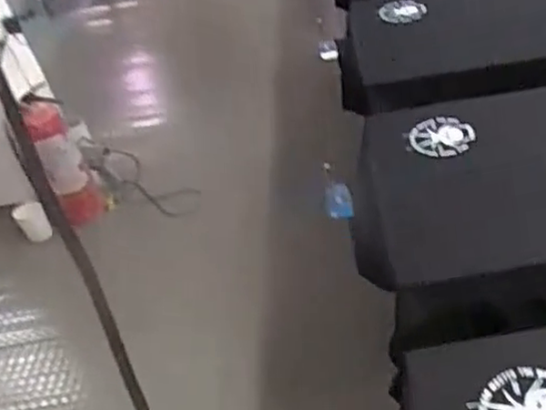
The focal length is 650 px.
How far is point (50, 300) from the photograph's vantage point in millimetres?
1994

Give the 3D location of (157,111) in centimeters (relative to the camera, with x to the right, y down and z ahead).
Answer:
(-40.4, -35.0, 255.8)

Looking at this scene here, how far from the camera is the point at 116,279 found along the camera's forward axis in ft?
7.08

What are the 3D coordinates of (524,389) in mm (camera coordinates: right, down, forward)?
(259, 190, 640)

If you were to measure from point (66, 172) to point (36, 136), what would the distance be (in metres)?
0.14

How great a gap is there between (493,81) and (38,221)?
1.37 metres

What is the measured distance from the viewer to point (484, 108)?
1036mm

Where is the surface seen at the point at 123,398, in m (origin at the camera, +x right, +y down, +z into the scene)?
(-0.381, 0.518, 1.891)

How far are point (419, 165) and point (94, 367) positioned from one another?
1.24 m

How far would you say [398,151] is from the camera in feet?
3.35

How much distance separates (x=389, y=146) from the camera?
1.03m

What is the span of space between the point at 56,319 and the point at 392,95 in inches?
46.72

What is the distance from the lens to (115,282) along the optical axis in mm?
2146

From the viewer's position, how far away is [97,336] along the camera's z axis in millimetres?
1941

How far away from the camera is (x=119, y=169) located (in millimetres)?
2219

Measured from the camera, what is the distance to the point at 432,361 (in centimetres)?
68.8

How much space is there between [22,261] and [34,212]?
15.5 centimetres
